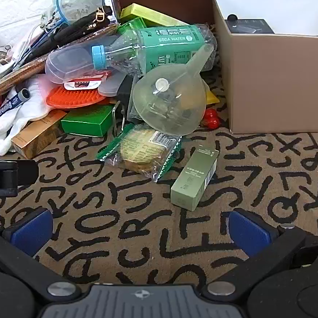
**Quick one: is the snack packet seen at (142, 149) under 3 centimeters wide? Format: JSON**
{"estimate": false}

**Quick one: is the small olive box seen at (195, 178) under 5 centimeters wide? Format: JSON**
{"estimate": true}

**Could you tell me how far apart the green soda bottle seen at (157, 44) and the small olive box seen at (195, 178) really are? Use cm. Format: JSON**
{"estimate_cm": 17.1}

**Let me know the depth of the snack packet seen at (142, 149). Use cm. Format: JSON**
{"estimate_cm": 28.2}

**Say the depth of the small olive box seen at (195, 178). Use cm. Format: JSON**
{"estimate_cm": 23.5}

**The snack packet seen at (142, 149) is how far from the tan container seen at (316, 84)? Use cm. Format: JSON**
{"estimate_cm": 19.8}

